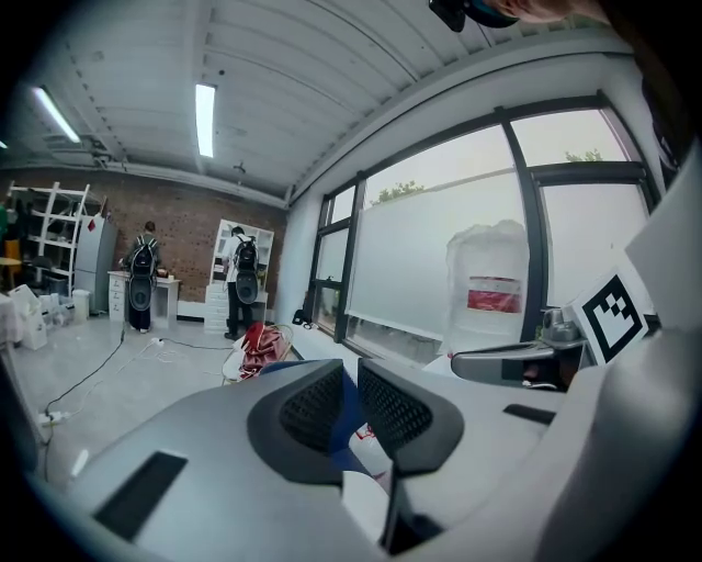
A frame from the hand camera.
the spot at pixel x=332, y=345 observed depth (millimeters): 1860
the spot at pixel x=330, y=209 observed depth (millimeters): 2822
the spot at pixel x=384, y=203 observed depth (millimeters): 1797
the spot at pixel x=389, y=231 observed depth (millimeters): 1694
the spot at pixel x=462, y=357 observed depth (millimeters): 149
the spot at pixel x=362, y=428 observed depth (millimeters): 596
